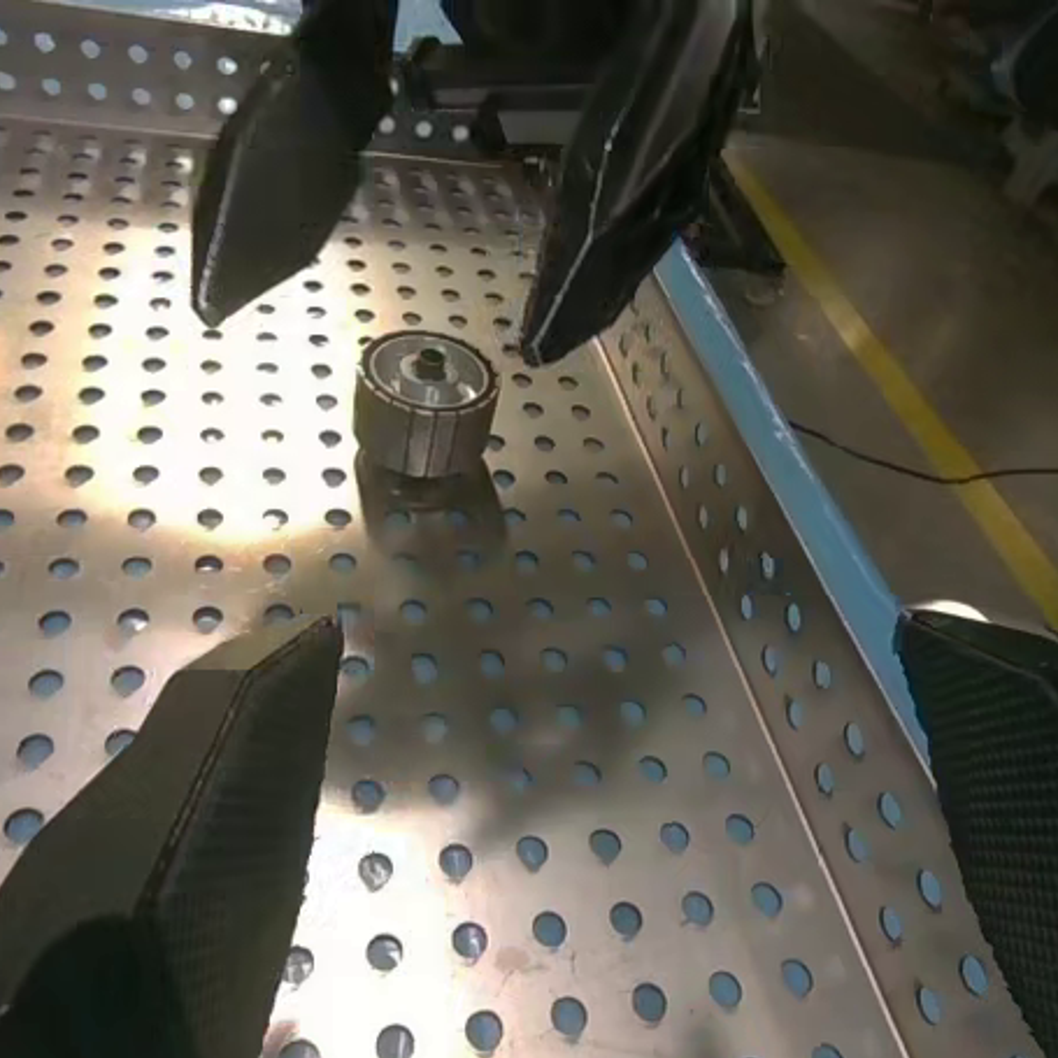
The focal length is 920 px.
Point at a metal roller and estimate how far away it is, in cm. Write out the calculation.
Location: (426, 389)
Opposite edges: (410, 475), (438, 336)
Apparent span = √((438 - 410)² + (475 - 336)²) = 142 px
True span ≈ 3.7 cm
Depth = focal length × true span / apparent span = 920 × 3.7 / 142 = 24.0 cm
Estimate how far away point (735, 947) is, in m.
0.169
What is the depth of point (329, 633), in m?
0.099
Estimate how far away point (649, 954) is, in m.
0.164
